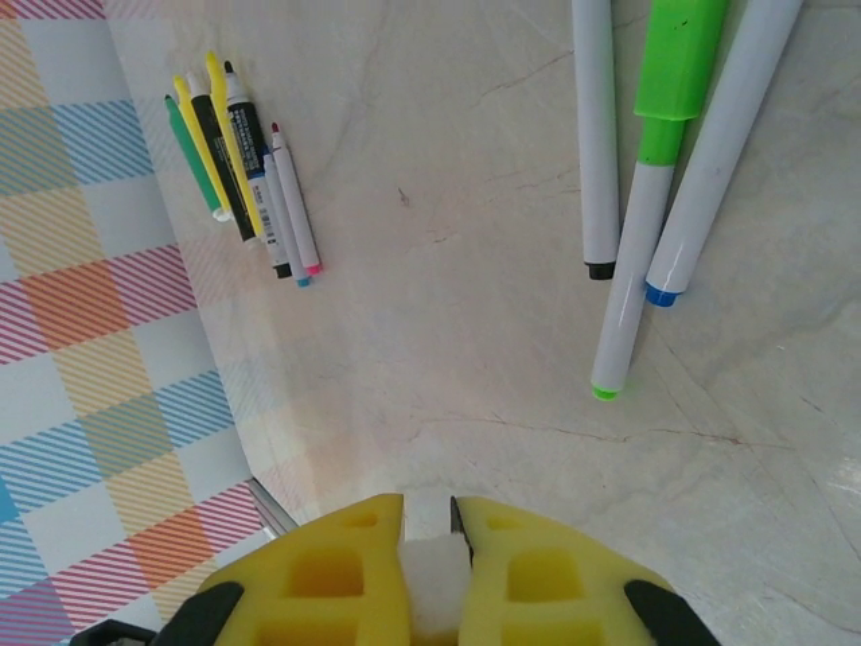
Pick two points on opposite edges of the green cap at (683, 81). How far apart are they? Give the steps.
Physical size ≈ 1.5 cm
Edge pixels: (641, 73), (708, 86)
Apparent size = sqrt((708 - 641)^2 + (86 - 73)^2) = 68 px
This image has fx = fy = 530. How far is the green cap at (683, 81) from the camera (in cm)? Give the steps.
Depth = focal length * physical size / apparent size = 530 * 1.5 / 68 = 11.7 cm
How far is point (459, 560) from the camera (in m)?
0.073
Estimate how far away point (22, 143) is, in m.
0.569
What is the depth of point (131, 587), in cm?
68.7
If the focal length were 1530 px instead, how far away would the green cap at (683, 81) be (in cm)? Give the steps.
Depth = focal length * physical size / apparent size = 1530 * 1.5 / 68 = 33.8 cm
